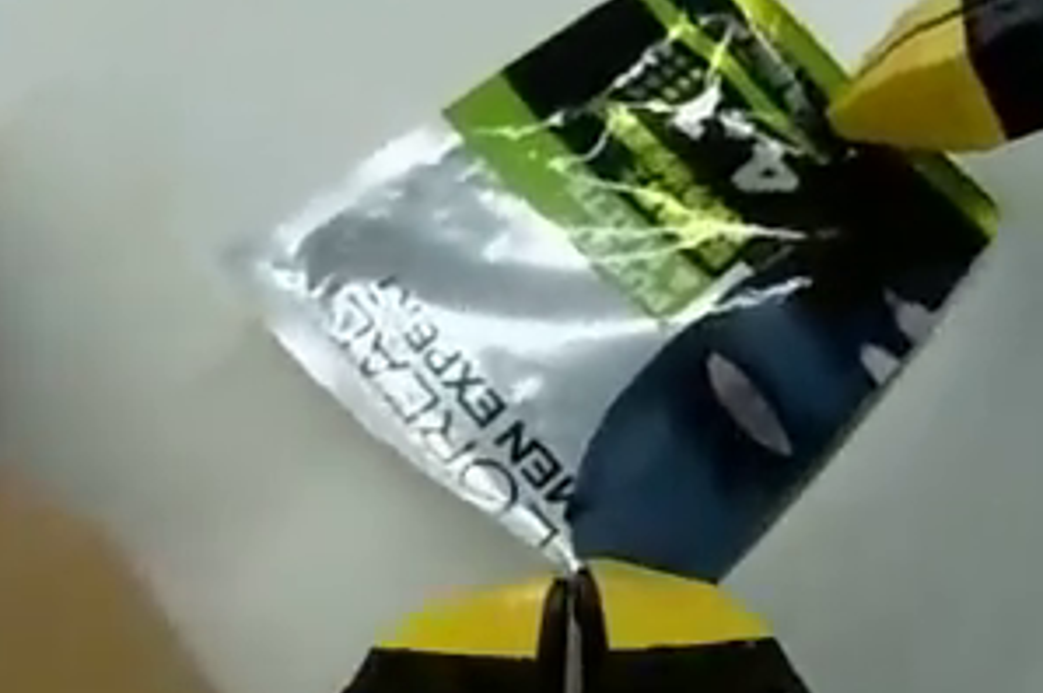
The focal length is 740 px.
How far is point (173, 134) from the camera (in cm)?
19.1
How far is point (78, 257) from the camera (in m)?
0.171
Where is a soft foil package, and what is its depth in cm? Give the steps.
Pixel: (617, 292)
Edge pixels: (455, 102), (825, 454)
Size in the image = sqrt((825 - 455)**2 + (454 - 102)**2) = 511 px
Real size ~ 12.0 cm
Distance = focal length * real size / size in the image = 740 * 12.0 / 511 = 17.4 cm
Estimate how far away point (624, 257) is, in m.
0.167
